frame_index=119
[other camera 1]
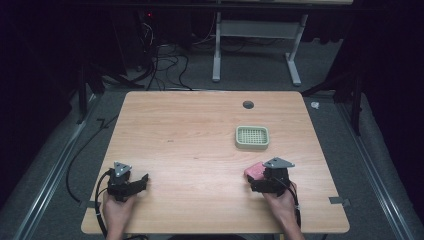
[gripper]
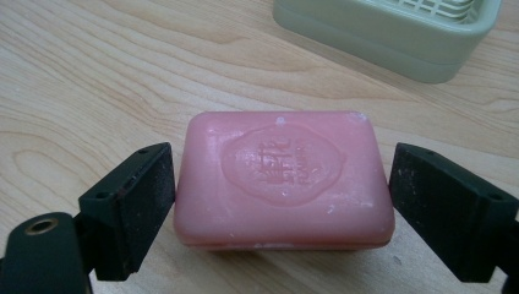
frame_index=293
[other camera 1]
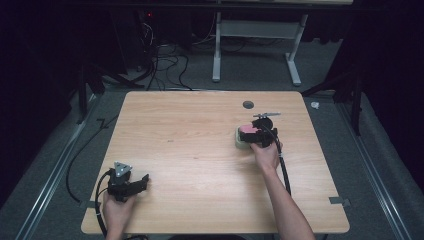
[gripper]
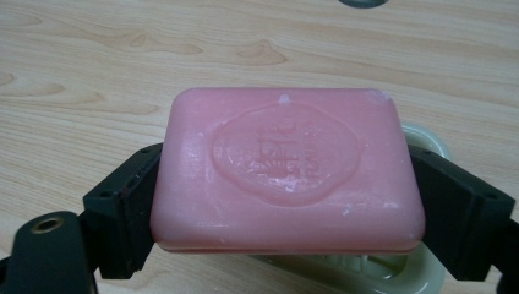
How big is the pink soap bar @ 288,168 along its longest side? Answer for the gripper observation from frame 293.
0.072 m
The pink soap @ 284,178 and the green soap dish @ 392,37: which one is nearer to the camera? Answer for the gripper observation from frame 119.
The pink soap
